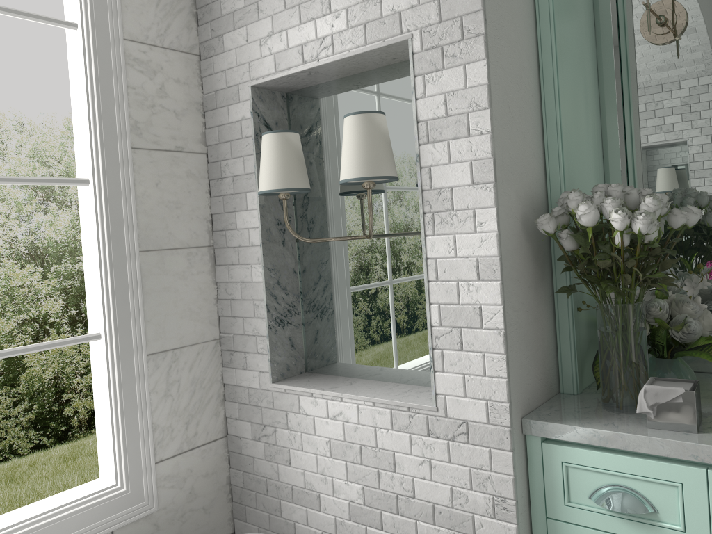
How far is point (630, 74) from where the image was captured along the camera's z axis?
2183mm

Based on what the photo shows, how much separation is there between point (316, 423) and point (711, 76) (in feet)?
5.77

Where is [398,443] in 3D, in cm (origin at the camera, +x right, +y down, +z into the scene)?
(13, 63, 192)

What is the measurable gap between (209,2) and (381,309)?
1339 mm

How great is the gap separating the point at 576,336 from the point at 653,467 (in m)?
0.49

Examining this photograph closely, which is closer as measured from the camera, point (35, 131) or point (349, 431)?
point (349, 431)

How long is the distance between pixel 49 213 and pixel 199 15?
5.43 metres

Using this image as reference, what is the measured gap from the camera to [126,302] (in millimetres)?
2118

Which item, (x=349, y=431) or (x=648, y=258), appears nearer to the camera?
(x=648, y=258)

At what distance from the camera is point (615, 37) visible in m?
2.19

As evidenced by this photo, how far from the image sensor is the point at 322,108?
2.27 m

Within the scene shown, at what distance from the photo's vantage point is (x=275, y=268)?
2.29m

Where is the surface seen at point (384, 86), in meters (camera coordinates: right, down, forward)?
(0.10, -0.53, 2.10)

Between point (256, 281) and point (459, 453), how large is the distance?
3.14 feet

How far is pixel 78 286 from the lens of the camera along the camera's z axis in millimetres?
7206

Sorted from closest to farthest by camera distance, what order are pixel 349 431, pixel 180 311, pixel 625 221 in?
pixel 625 221 < pixel 349 431 < pixel 180 311

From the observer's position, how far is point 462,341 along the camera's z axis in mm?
1761

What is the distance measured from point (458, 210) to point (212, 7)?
131cm

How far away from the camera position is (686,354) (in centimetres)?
183

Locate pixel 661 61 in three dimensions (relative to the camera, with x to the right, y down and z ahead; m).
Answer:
(1.05, -0.62, 2.12)

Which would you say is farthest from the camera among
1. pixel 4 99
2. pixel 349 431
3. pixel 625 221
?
pixel 4 99

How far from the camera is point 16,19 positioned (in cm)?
679
